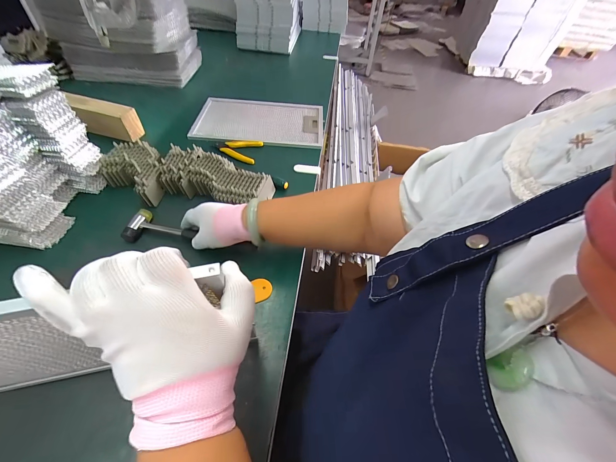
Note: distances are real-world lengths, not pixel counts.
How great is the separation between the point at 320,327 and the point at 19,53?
3.599 ft

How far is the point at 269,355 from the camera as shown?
0.367 m

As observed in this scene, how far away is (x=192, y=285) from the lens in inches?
7.27

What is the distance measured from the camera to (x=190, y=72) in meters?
0.864

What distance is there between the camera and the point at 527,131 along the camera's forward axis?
0.669ft

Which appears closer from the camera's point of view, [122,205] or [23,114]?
[23,114]

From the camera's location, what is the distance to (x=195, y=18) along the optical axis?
1162mm

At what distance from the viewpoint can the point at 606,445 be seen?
9.8 cm

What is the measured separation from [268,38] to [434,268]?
3.596ft

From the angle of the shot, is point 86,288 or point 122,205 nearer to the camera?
point 86,288

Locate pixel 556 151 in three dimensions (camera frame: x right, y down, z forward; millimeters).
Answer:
(171, -55, 183)

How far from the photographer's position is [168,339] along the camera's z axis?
0.168 metres

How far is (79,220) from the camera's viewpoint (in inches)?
20.79

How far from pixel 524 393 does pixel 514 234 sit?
0.097 m

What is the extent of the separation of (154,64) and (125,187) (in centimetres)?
47.8

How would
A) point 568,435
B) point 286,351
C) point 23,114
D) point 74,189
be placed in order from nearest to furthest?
point 568,435 → point 286,351 → point 23,114 → point 74,189

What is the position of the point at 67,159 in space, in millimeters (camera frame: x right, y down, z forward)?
(-427, -127, 472)

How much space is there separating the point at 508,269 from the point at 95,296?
256 mm

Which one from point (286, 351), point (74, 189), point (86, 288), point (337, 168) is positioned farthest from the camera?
point (337, 168)

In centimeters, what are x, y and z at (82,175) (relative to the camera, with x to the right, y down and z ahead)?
(-43.2, -10.6, 50.8)

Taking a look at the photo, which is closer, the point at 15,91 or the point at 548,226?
the point at 548,226

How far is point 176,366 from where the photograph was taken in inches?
6.55

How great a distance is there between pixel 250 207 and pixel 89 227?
0.382 metres
